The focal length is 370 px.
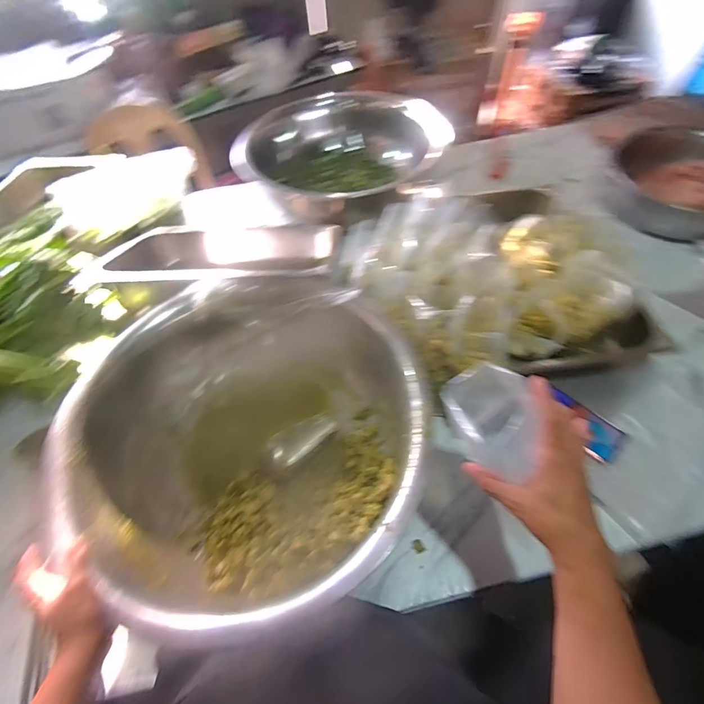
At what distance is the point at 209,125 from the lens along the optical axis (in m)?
1.712

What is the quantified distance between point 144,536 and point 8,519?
0.309m

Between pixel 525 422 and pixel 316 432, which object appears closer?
pixel 525 422

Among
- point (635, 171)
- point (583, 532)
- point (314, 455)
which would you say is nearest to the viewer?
point (583, 532)

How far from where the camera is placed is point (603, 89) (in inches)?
84.60

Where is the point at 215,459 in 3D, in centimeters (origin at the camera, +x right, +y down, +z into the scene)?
(-27.1, 21.4, 74.2)

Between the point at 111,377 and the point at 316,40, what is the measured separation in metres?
2.116

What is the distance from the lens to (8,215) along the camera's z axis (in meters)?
1.173

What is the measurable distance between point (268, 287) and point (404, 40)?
5.655 ft

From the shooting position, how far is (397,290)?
67.0cm

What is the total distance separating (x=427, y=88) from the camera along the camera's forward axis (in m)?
1.856

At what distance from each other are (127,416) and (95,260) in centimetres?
44.2

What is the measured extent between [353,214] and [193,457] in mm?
705

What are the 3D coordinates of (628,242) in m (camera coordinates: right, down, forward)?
(0.742, -0.295, 1.001)

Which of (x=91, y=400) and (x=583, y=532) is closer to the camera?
(x=583, y=532)

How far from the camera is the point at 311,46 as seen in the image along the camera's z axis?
1846 mm

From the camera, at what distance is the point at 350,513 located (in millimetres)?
538

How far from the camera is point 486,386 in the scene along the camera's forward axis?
0.377 meters

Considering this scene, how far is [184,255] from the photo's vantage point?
1.102m

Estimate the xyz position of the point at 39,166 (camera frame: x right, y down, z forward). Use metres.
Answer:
(-1.019, -0.603, 1.214)

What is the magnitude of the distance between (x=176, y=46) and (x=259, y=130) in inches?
42.49

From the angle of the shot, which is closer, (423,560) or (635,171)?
(423,560)

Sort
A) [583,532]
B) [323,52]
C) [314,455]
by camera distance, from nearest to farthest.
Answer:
[583,532], [314,455], [323,52]
